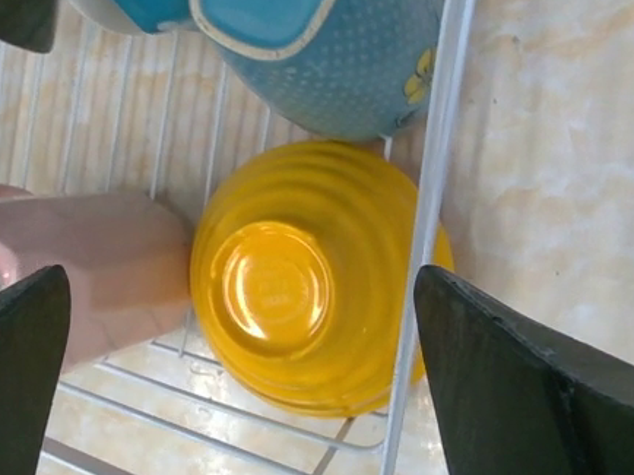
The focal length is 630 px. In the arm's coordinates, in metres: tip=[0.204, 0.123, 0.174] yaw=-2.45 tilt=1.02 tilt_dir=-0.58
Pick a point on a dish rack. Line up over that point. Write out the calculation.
Dish rack: pixel (10, 120)
Going straight down, the gripper lands at: (360, 263)
Gap right in the picture ≈ -0.250 m
Gap up in the picture ≈ 0.085 m
Picture right, in the arm's axes = (cos(yaw), sin(yaw)) = (cos(-2.45), sin(-2.45)) = (-0.770, -0.638)
Picture up, in the arm's axes = (-sin(yaw), cos(yaw)) = (0.638, -0.770)
Move = gap right × picture right + gap up × picture up = -0.250 × (-0.770, -0.638) + 0.085 × (0.638, -0.770) = (0.247, 0.094) m
Goal = tip + move = (0.204, 0.123) + (0.247, 0.094) = (0.451, 0.217) m
Length of the move = √(0.247² + 0.094²) = 0.264 m
Lined up already (within 0.02 m)? 0.264 ≥ 0.02, so no
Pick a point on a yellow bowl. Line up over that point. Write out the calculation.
Yellow bowl: pixel (298, 262)
Going straight down, the gripper lands at: (360, 263)
Gap right in the picture ≈ -0.021 m
Gap up in the picture ≈ 0.000 m
Picture right, in the arm's axes = (cos(yaw), sin(yaw)) = (cos(-2.45), sin(-2.45)) = (-0.770, -0.638)
Picture up, in the arm's axes = (-sin(yaw), cos(yaw)) = (0.638, -0.770)
Move = gap right × picture right + gap up × picture up = -0.021 × (-0.770, -0.638) + 0.000 × (0.638, -0.770) = (0.016, 0.013) m
Goal = tip + move = (0.204, 0.123) + (0.016, 0.013) = (0.220, 0.136) m
Length of the move = √(0.016² + 0.013²) = 0.021 m
Lined up already (within 0.02 m)? 0.021 ≥ 0.02, so no
